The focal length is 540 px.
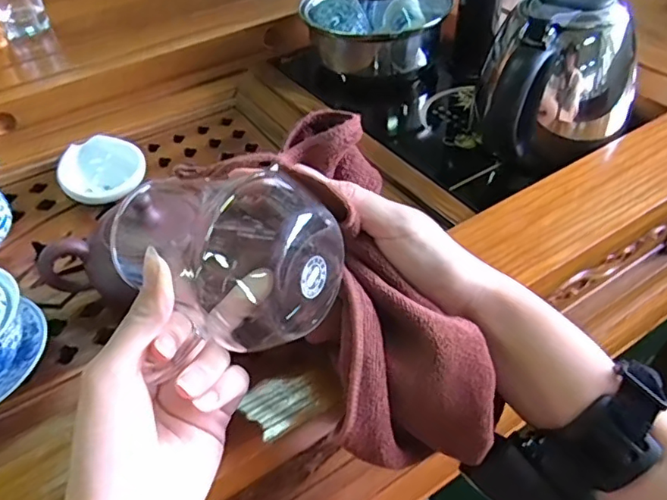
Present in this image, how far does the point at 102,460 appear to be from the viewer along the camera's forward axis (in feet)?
0.678

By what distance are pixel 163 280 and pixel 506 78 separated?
325mm

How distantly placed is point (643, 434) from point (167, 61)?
1.918ft

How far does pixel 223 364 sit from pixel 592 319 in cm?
38.6

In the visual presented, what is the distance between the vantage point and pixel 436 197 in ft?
1.490

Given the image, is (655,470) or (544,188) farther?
(544,188)

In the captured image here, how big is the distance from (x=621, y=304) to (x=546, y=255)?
8.35 inches

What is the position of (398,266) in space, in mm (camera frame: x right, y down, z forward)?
(32, 8, 271)

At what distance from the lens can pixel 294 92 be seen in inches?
23.51

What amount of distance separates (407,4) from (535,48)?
23.1 cm

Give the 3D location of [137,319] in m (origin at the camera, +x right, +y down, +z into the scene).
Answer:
(-0.082, 0.029, 0.226)

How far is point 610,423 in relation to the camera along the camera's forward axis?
25.8 centimetres

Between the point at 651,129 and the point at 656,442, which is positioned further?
the point at 651,129

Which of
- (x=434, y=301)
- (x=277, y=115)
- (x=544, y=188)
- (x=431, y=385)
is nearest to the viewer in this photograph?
(x=431, y=385)

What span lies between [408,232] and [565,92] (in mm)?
314

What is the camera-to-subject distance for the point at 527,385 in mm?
277

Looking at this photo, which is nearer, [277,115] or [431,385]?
[431,385]

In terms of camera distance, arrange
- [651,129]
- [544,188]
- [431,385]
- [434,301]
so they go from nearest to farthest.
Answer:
[431,385]
[434,301]
[544,188]
[651,129]

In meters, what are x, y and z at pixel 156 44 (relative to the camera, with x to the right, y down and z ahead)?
(-0.215, -0.250, 0.657)

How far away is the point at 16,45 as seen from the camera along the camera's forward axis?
70.0cm

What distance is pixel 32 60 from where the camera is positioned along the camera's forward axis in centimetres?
70.8

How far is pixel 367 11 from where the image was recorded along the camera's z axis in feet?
2.023

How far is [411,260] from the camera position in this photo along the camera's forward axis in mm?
268
